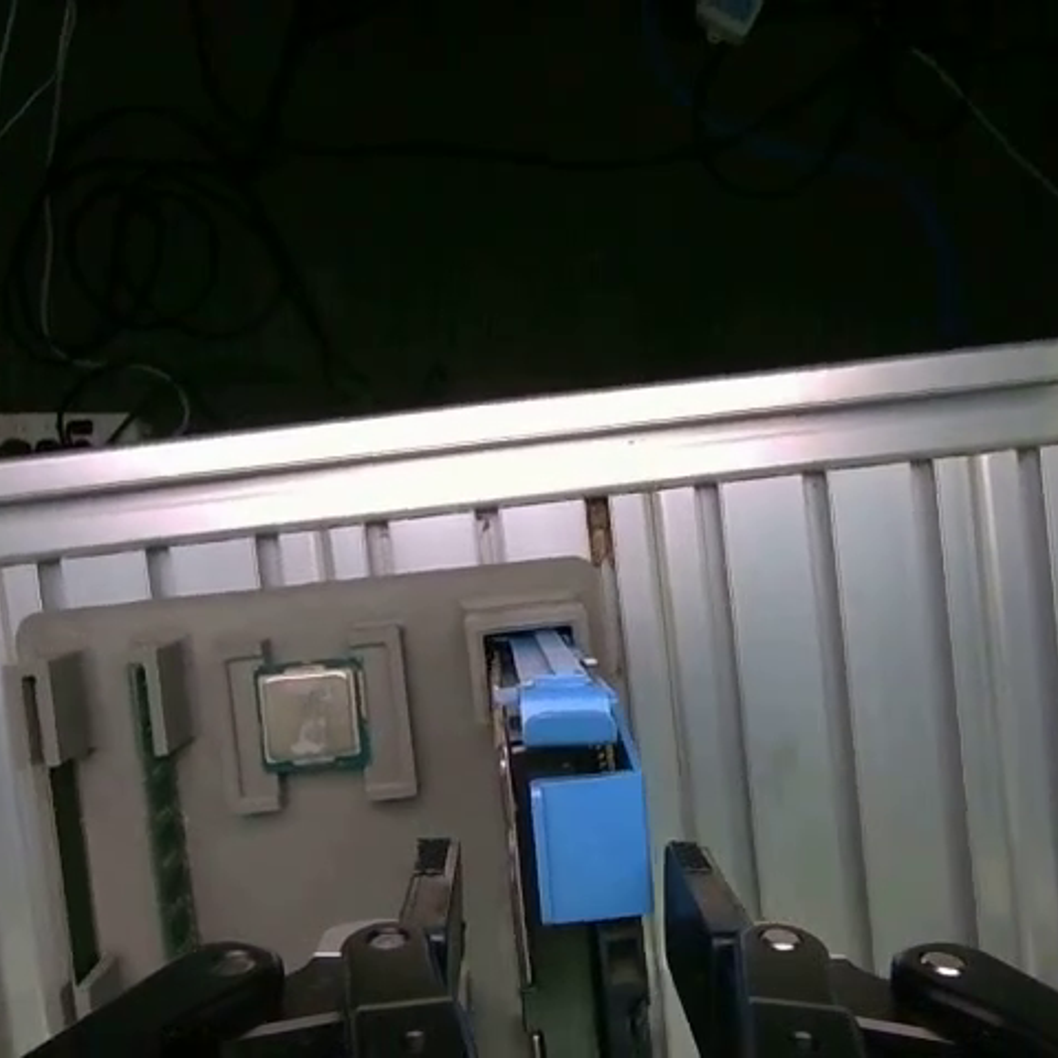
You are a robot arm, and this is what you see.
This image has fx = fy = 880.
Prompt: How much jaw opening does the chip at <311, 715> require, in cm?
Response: Looks like 3.6 cm.

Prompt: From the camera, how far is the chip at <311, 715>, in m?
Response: Approximately 0.295 m.

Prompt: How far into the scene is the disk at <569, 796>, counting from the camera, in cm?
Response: 15.7 cm or so.

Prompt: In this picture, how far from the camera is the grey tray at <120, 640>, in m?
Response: 0.304 m, roughly.

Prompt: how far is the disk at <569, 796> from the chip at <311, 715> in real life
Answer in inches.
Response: Straight line: 6.3 in.

